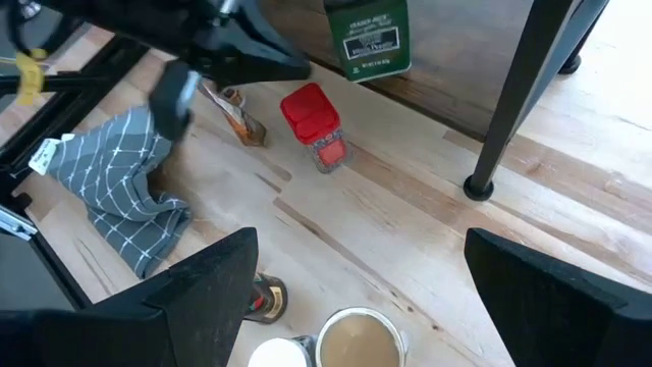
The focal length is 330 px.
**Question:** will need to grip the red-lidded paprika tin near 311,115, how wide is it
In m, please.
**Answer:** Around 0.046 m across.

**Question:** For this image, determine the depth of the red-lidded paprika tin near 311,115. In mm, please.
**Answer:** Estimated at 334 mm.

